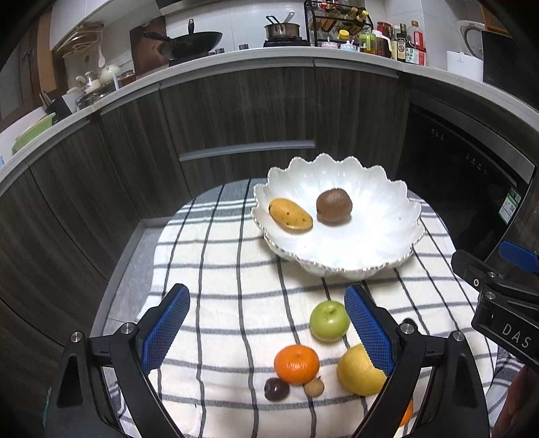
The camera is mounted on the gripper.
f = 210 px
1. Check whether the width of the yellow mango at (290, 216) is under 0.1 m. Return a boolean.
true
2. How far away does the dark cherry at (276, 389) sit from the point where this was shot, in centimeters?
17
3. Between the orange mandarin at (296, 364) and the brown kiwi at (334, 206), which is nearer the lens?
orange mandarin
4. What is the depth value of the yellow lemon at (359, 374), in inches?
6
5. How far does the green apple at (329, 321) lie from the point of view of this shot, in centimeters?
20
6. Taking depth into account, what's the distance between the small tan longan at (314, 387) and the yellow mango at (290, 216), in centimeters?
25
